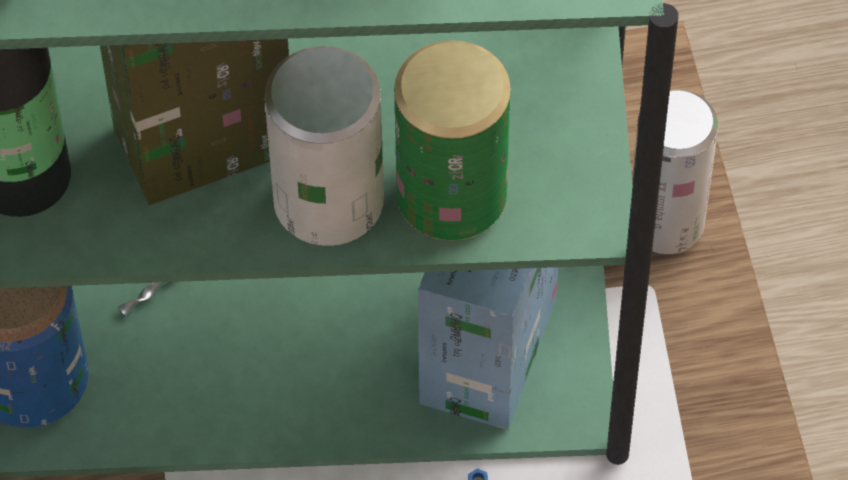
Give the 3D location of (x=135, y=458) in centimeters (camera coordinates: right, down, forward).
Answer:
(-19.1, 14.5, 208.4)

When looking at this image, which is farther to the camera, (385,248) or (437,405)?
(437,405)

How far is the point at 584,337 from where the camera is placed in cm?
212.9

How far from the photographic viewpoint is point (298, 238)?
187.4 centimetres

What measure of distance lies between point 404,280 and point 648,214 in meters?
0.369

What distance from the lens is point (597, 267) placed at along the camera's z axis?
215.7 cm

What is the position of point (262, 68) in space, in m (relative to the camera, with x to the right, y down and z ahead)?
(-0.093, -0.099, 1.819)

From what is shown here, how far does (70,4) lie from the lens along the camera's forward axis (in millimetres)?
1662

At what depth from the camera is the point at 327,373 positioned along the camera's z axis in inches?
83.32

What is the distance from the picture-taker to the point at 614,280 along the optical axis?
2.163m

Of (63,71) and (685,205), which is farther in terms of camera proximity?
(685,205)

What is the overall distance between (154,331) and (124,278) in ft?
0.879

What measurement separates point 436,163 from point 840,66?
147.8 centimetres

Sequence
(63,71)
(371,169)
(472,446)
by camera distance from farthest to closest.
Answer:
(472,446)
(63,71)
(371,169)

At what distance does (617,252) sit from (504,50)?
15.9 centimetres

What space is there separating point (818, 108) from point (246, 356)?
1.202 m

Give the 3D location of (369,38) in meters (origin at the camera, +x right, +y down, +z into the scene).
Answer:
(-0.034, -0.125, 1.952)

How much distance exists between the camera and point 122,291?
7.052 feet

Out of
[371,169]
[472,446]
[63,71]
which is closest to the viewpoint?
[371,169]

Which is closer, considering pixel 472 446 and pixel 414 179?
pixel 414 179

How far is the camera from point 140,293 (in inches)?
84.36

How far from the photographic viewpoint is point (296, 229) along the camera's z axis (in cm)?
186.5

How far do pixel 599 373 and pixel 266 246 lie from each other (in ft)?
1.084
